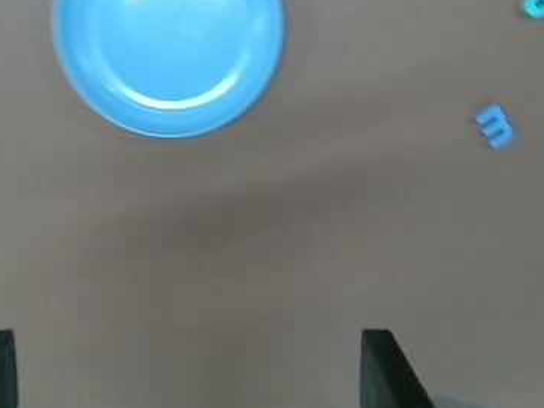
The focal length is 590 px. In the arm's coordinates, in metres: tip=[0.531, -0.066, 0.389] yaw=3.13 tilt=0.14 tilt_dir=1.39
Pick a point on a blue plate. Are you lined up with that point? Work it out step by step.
Blue plate: pixel (166, 12)
Where the gripper would land: (224, 97)
Offset right in the picture ≈ -0.050 m
Offset up in the picture ≈ 0.076 m
Picture right, in the arm's axes = (cos(yaw), sin(yaw)) = (cos(3.13), sin(3.13)) = (-1.000, 0.012)
Picture up, in the arm's axes = (-sin(yaw), cos(yaw)) = (-0.012, -1.000)
Move = offset right × picture right + offset up × picture up = -0.050 × (-1.000, 0.012) + 0.076 × (-0.012, -1.000) = (0.049, -0.077) m
Target = tip + move = (0.531, -0.066) + (0.049, -0.077) = (0.580, -0.143) m
Distance to move = √(0.049² + (-0.077)²) = 0.091 m
Lined up (within 0.02 m)? 0.091 ≥ 0.02, so no
